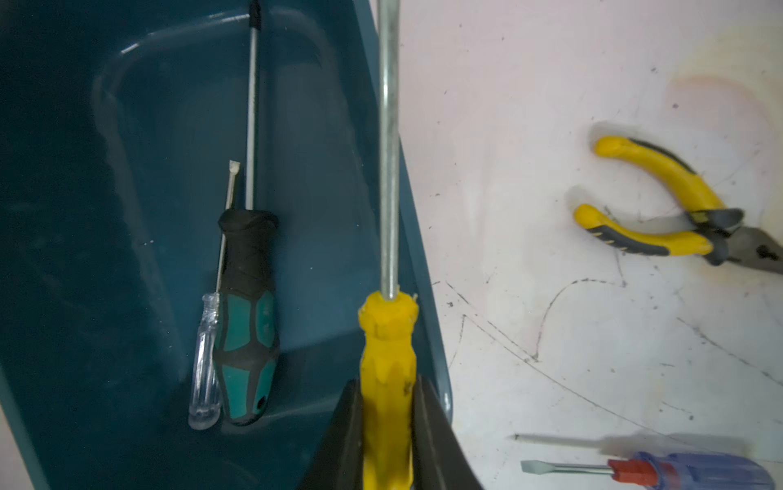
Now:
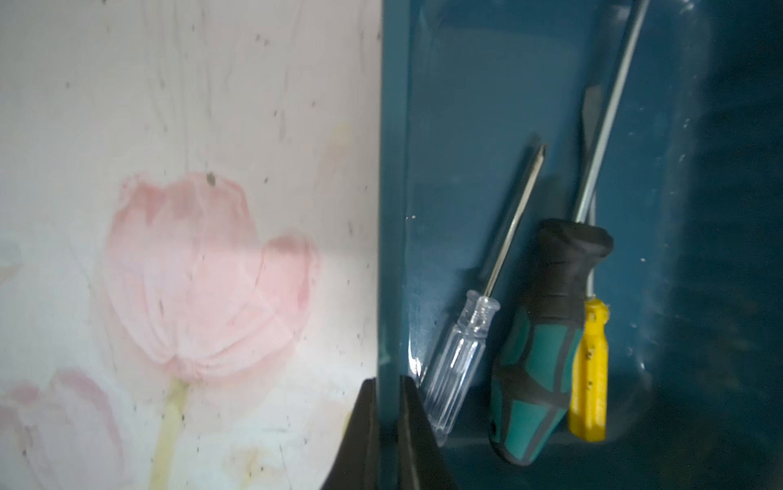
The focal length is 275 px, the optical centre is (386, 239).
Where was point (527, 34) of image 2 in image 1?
[173, 232]
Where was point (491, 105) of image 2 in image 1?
[165, 289]
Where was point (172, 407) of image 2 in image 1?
out of view
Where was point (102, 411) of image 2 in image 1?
out of view
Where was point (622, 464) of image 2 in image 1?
out of view
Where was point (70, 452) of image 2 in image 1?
out of view
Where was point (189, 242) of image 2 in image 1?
out of view
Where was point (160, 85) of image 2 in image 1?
out of view
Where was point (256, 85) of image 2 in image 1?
out of view
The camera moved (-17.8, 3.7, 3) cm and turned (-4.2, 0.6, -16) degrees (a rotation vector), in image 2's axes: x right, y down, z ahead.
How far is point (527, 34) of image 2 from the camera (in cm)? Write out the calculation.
In image 1: (173, 232)
Lens distortion: small, but non-square pixels can throw off triangulation
Depth by eye ≈ 12.2 cm
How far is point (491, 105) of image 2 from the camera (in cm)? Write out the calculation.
In image 1: (165, 289)
Lens distortion: small, but non-square pixels can throw off triangulation
Depth by eye ≈ 12.6 cm
